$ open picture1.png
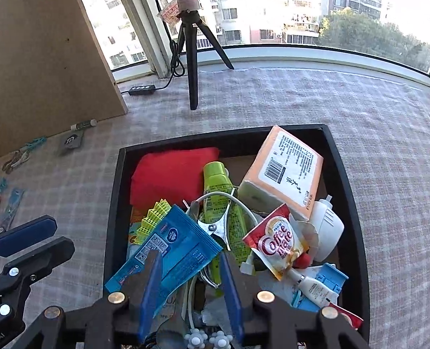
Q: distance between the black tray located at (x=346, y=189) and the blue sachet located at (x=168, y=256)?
~225 mm
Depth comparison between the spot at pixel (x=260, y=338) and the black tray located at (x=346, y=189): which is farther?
the black tray located at (x=346, y=189)
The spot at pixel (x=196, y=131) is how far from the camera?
~375 mm
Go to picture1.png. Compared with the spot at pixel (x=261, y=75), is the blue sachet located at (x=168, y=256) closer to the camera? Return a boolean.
true
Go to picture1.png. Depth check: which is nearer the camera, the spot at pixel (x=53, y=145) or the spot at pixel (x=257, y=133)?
the spot at pixel (x=257, y=133)
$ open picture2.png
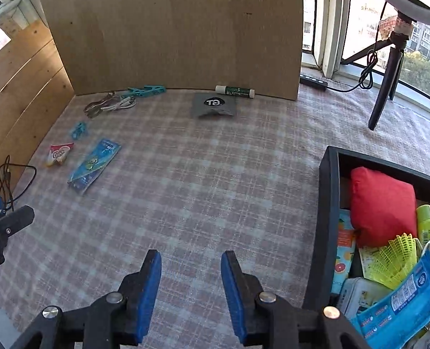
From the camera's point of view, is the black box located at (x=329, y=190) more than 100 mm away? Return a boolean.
true
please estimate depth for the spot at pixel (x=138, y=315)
~63 mm
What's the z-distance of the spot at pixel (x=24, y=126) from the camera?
~371 mm
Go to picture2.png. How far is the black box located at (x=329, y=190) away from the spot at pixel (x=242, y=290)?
~190 mm
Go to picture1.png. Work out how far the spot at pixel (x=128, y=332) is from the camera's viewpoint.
~55 mm
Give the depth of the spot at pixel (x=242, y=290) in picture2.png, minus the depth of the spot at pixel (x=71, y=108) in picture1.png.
-317 mm
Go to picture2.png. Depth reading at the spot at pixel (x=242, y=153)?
~309 mm
